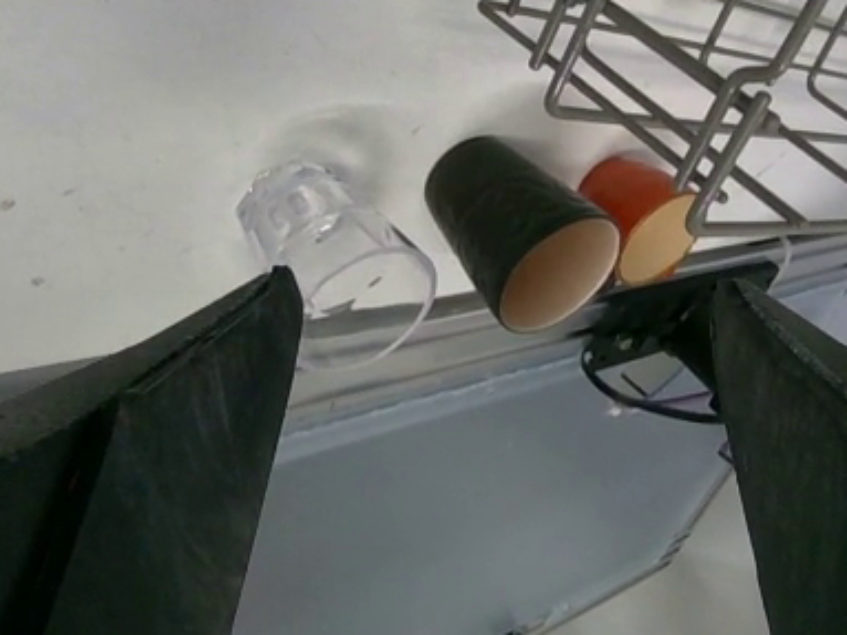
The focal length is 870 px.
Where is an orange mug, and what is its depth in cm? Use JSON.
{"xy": [638, 193], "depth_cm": 46.5}
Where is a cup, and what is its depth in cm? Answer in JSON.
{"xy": [534, 244], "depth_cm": 36.4}
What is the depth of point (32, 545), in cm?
7.3
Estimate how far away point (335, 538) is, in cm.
56.9
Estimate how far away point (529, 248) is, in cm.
36.4
